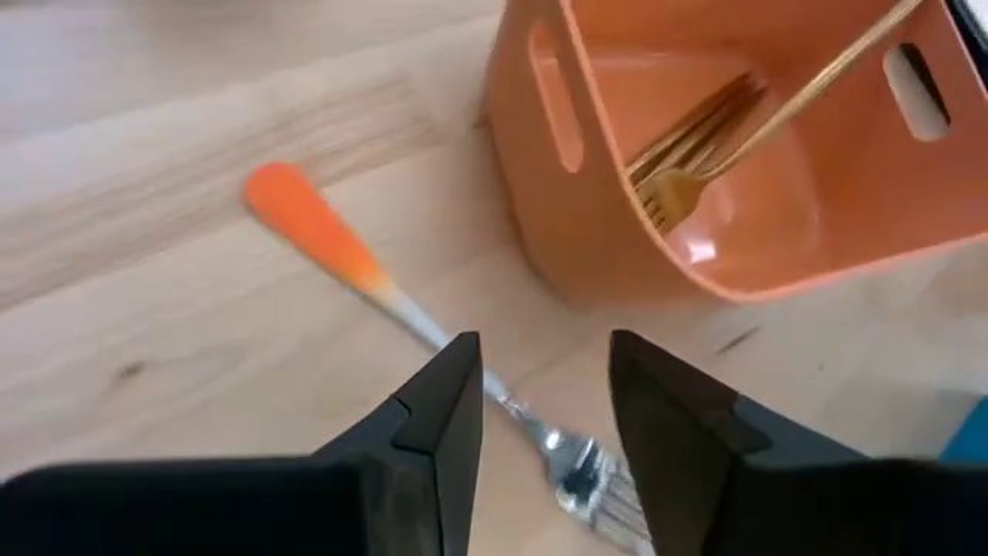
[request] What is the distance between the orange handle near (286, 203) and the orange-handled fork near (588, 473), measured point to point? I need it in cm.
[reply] Around 15 cm.
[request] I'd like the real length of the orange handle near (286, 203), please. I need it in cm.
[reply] Roughly 6 cm.
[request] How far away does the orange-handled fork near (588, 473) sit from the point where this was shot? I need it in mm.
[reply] It's 186 mm away.
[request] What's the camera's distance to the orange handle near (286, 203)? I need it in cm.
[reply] Around 17 cm.
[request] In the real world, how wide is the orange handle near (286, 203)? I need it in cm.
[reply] That'd be about 2 cm.
